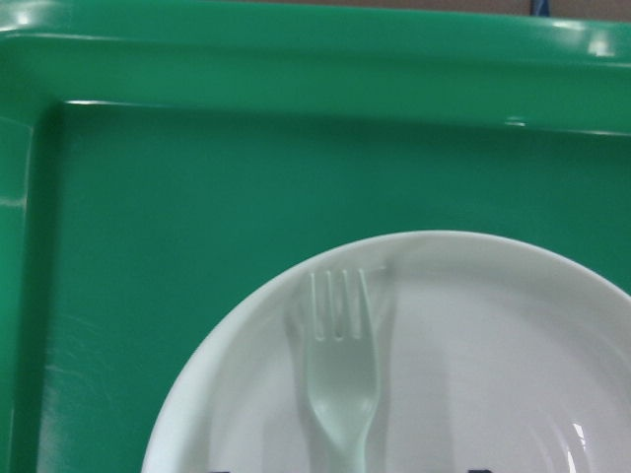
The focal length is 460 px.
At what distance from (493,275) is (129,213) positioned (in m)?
0.129

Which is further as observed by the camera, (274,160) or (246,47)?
(274,160)

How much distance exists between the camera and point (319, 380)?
0.155m

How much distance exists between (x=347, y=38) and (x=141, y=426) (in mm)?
147

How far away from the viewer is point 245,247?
0.164 meters

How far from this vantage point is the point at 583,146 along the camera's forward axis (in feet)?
0.526

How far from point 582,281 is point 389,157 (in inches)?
2.99

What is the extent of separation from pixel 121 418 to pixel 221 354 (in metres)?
0.046

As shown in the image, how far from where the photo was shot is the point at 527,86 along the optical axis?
141 millimetres

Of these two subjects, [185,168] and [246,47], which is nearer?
[246,47]

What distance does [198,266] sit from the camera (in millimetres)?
165

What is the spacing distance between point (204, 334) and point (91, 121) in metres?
0.088

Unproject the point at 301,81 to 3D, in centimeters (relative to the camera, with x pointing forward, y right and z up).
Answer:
(14.7, -0.5, 5.1)

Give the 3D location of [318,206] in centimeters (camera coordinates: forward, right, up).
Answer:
(16.4, 0.1, 1.2)

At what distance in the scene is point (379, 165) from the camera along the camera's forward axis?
6.42 inches

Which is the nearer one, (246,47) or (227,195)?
(246,47)

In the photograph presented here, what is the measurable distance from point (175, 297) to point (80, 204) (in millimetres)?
48

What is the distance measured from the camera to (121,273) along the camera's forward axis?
0.542 ft

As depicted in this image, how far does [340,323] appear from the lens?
15.5 centimetres

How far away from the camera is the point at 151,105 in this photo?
166 mm

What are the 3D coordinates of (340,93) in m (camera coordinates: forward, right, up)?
(0.151, 0.008, 0.048)
